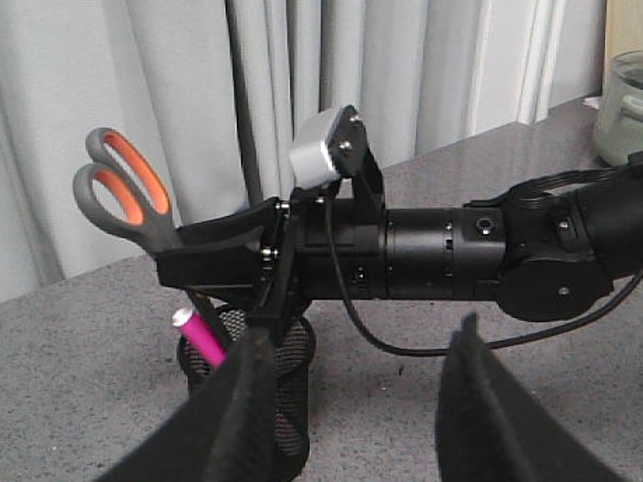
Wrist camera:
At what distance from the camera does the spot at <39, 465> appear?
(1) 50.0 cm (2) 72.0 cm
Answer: 1
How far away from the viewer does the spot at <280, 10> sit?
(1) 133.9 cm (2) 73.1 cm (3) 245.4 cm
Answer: 2
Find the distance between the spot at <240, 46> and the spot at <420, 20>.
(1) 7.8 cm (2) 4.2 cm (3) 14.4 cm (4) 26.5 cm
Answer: 4
